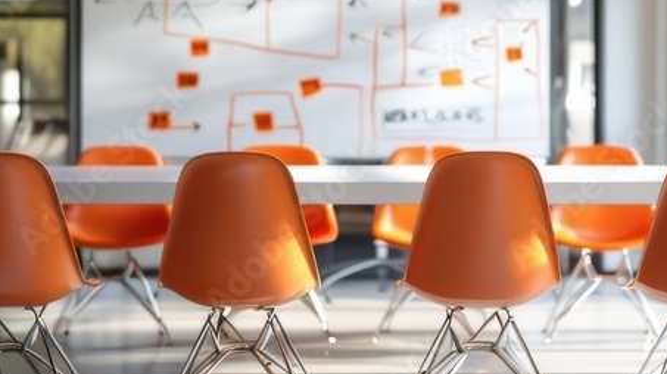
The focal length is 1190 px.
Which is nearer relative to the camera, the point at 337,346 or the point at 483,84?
the point at 337,346

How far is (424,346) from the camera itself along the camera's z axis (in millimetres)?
5095

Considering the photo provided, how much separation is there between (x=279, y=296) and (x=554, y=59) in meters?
3.80

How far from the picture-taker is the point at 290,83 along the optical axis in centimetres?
703

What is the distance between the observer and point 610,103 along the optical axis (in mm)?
7076

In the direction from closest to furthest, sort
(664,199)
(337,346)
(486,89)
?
(664,199)
(337,346)
(486,89)

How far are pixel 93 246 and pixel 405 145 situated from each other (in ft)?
7.74

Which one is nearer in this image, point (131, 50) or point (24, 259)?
point (24, 259)

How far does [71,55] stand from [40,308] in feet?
10.8

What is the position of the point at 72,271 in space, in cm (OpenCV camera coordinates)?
(-79, 26, 372)

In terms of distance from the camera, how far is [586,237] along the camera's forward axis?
17.0ft

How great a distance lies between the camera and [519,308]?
19.9ft

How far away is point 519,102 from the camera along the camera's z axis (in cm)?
695

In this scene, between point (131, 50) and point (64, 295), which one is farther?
point (131, 50)

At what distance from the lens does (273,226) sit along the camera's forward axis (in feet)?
11.8

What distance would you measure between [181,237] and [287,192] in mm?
347

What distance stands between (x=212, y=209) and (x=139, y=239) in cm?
183

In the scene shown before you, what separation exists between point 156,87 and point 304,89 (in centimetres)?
86

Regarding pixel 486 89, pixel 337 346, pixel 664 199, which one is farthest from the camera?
pixel 486 89

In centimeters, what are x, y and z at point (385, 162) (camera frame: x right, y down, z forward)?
(30, -14, 694)

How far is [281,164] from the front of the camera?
3.54 metres

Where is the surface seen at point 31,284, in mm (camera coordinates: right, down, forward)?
(-901, 292, 3675)

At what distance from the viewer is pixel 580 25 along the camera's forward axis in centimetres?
702
